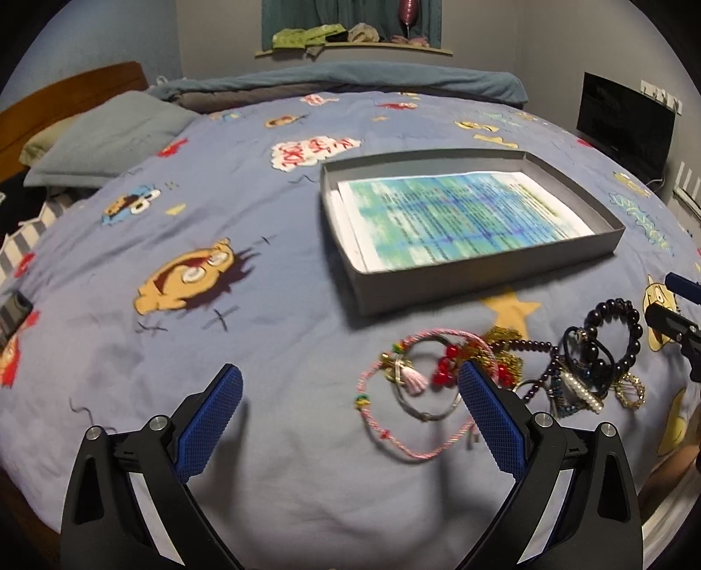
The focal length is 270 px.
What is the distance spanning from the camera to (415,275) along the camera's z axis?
0.153 metres

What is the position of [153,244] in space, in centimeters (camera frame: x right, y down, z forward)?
(-21.9, -5.1, 23.9)

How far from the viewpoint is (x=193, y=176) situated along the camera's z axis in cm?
35.1

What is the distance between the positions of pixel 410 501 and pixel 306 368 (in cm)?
9.4

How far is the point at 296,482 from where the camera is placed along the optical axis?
0.107 metres

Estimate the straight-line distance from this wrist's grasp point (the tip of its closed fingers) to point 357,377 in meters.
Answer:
0.018

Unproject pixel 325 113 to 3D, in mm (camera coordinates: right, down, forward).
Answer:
(-66, -470, 606)

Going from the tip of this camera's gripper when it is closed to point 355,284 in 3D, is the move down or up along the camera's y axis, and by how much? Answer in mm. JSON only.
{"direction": "up", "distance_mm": 38}

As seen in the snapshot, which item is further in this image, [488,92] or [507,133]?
[488,92]

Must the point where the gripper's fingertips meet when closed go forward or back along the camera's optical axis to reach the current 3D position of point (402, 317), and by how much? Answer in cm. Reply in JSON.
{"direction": "forward", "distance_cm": 3.7}

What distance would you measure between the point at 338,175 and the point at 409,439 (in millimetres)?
268

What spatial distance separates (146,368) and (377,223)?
22.0 centimetres

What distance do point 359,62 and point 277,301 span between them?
1228 mm

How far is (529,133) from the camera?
531mm

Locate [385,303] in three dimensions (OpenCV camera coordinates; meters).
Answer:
(0.021, 0.008, 0.166)

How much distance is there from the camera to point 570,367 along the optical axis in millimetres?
138

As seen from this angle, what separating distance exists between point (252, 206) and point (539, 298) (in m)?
0.291

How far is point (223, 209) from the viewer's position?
0.908ft

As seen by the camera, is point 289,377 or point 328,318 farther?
point 328,318

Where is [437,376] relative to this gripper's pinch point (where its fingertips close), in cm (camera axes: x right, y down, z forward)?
(4.8, 1.3, 0.7)

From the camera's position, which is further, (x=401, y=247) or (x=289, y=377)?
(x=401, y=247)

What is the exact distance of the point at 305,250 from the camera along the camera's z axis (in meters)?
0.216

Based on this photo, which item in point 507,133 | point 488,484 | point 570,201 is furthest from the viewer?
point 507,133

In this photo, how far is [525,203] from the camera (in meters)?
0.253

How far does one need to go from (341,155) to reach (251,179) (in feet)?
0.440

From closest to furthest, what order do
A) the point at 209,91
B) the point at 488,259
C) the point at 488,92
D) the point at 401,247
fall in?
the point at 488,259 → the point at 401,247 → the point at 209,91 → the point at 488,92

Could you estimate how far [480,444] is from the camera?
123 mm
